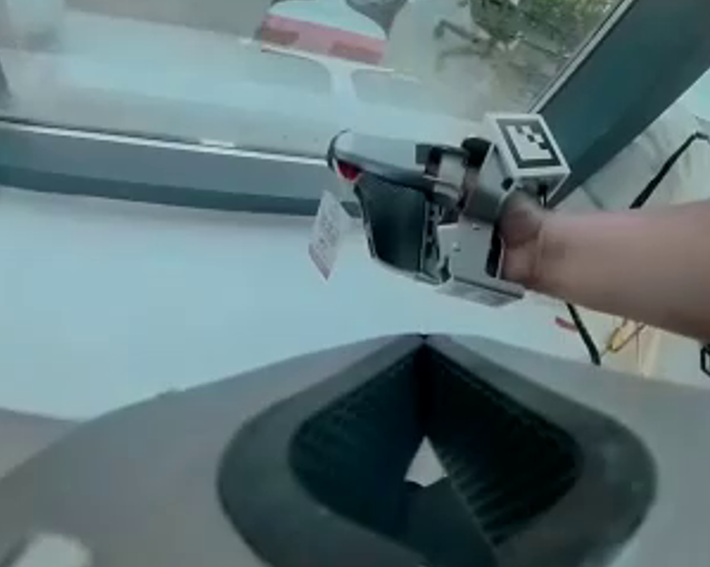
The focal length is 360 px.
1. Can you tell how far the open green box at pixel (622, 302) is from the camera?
The camera can't see the open green box from here.
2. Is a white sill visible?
Yes.
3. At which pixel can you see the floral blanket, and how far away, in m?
I can't find the floral blanket in this picture.
